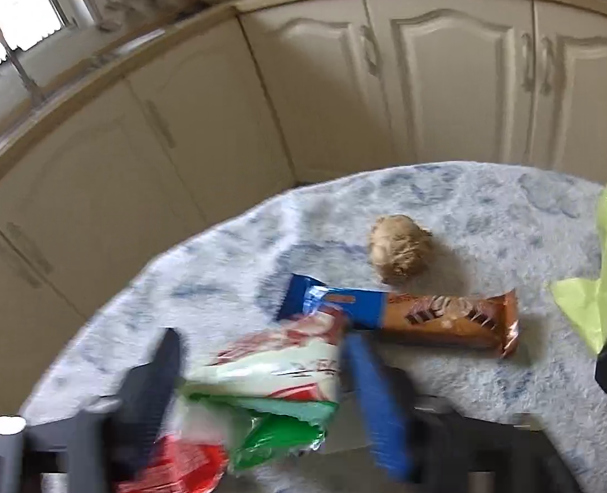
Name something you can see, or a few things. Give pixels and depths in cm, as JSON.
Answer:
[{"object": "crumpled red-green-white plastic wrapper", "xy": [263, 389], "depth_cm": 9.9}]

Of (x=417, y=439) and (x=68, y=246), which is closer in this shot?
(x=417, y=439)

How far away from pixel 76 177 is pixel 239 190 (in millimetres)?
463

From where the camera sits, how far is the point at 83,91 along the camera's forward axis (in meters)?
0.535

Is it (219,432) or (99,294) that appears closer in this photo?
(219,432)

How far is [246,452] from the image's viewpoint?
100 millimetres

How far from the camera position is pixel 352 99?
91.1cm

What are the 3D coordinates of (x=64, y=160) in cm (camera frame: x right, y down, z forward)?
(-44.7, -16.2, 54.4)

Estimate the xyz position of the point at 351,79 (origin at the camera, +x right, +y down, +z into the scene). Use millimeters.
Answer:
(134, -439, 864)

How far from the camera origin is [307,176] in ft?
3.987

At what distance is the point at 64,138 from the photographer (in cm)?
53.1

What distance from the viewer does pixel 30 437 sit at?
0.057 metres

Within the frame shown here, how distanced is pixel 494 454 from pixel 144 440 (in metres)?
0.080

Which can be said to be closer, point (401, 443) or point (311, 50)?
point (401, 443)

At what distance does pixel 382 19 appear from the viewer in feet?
2.243

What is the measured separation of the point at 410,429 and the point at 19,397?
83.6 cm

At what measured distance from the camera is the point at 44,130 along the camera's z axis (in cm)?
49.4

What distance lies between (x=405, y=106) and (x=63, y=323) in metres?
0.961
